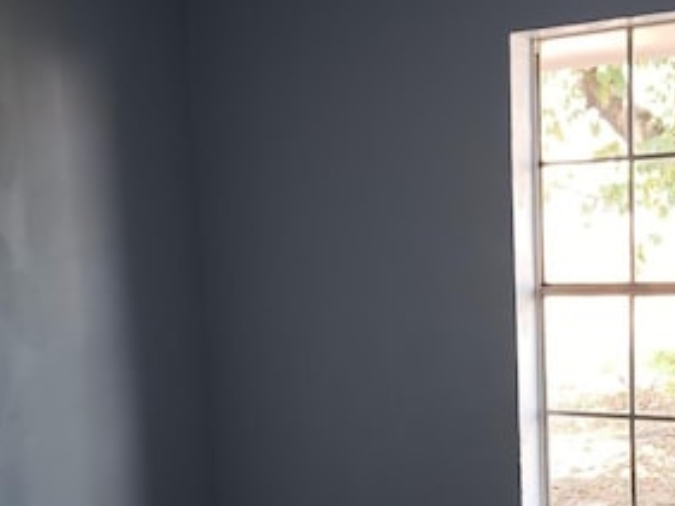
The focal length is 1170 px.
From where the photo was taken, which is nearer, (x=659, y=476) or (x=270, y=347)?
(x=659, y=476)

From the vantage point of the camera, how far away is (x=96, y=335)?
3.60 m

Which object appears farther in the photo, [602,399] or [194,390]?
[194,390]

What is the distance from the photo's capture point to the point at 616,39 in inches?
128

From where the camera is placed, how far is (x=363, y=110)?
11.8 ft

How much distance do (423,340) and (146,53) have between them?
1.26 meters

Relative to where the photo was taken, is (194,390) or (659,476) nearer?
(659,476)

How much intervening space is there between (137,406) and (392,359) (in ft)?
2.71

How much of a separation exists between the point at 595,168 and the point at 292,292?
1064mm

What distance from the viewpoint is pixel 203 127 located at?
3962 millimetres

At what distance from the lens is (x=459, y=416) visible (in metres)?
3.43

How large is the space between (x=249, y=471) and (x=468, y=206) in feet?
3.97

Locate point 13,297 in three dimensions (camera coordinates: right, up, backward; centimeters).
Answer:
(-89, -13, -335)

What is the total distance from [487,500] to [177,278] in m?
1.26

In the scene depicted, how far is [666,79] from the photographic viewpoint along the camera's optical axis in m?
3.17

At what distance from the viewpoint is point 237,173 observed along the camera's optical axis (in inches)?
153

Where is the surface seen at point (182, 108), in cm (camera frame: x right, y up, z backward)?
(-50, 46, -396)

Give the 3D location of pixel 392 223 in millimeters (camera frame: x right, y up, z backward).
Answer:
(168, 88, -3554)

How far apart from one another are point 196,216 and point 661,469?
5.73 feet

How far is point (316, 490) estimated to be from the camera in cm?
375

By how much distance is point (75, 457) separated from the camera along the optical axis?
3509 mm
